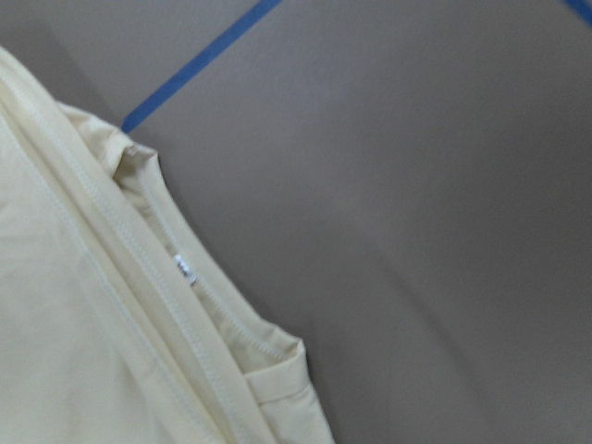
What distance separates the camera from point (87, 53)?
286 millimetres

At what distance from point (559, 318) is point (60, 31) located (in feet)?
1.18

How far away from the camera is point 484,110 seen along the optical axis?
0.25 metres

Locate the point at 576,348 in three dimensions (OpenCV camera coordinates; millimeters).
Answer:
(153, 70, 233)

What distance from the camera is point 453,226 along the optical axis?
0.25m

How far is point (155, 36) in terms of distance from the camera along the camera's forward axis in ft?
0.92

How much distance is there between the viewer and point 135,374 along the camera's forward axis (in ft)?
0.81

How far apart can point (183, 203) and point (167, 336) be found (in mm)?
80

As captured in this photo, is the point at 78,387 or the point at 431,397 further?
the point at 78,387

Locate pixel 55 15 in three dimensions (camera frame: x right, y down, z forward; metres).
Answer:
(-0.166, -0.141, 0.291)

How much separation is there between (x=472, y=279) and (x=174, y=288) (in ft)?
0.56

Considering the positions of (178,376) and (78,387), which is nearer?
(178,376)

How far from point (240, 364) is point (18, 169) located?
0.19 m

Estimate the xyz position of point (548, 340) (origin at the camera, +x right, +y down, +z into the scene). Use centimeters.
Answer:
(13.8, 6.6, 23.5)

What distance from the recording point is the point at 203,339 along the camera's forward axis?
243mm

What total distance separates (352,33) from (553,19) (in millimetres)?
117

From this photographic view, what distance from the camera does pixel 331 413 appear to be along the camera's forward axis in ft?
0.80

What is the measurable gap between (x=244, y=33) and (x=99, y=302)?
189mm

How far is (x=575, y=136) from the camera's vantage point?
242 millimetres

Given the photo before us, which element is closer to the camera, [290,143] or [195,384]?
[195,384]

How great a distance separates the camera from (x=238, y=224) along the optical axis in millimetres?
262
